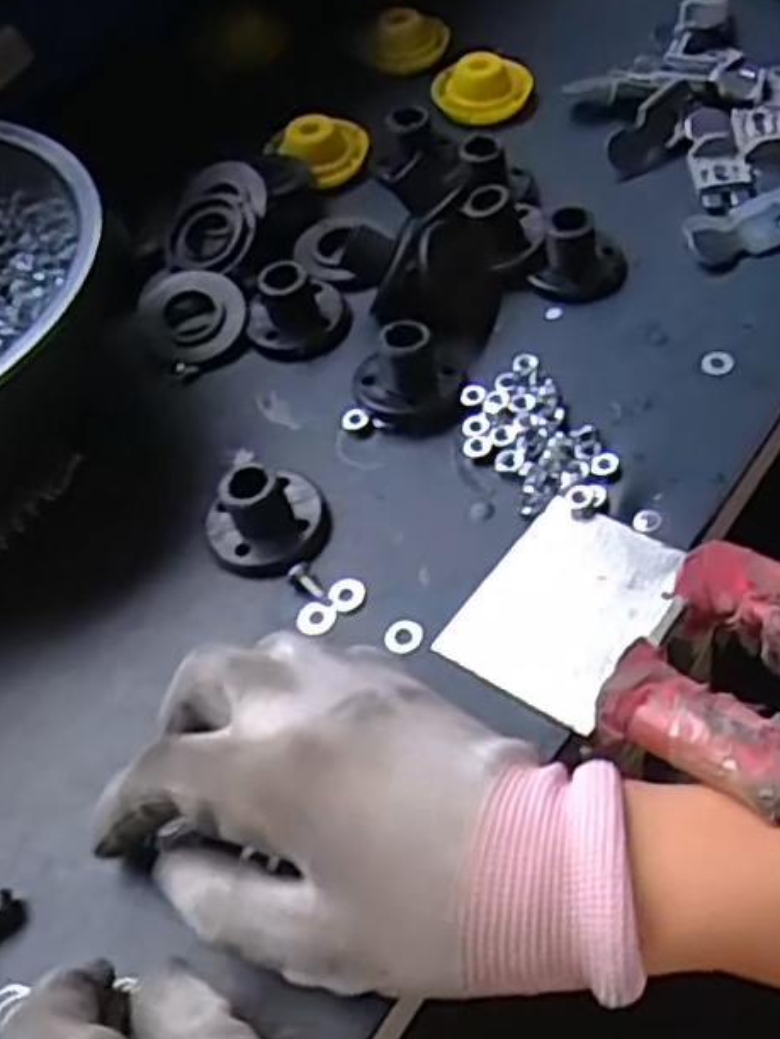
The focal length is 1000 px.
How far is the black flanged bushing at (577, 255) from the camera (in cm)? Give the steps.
Opposite edges: (527, 277), (626, 277)
Actual span ≈ 4.1 cm
Span in pixels = 626 − 527 = 99 px
Depth = focal length × actual span / span in pixels = 1000 × 4.1 / 99 = 41.4 cm
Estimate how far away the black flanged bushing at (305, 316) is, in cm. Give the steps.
Opposite edges: (247, 315), (351, 315)
Actual span ≈ 4.3 cm
Span in pixels = 351 − 247 = 104 px
Depth = focal length × actual span / span in pixels = 1000 × 4.3 / 104 = 41.3 cm
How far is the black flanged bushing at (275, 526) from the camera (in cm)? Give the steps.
Opposite edges: (204, 522), (331, 522)
Actual span ≈ 4.5 cm
Span in pixels = 331 − 204 = 127 px
Depth = focal length × actual span / span in pixels = 1000 × 4.5 / 127 = 35.4 cm
